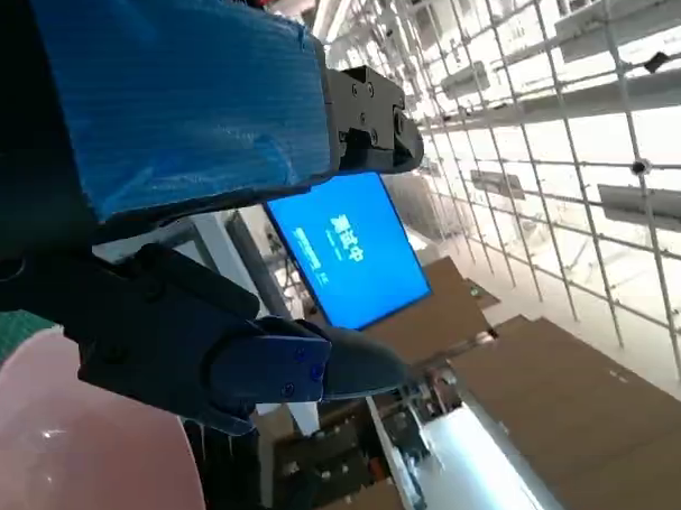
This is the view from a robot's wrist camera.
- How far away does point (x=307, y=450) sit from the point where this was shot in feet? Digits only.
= 9.6
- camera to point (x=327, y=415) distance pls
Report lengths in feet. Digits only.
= 10.2
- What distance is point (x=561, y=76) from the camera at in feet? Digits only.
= 10.1
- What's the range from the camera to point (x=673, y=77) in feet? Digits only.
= 7.7
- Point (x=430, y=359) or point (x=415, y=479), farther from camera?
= point (x=430, y=359)
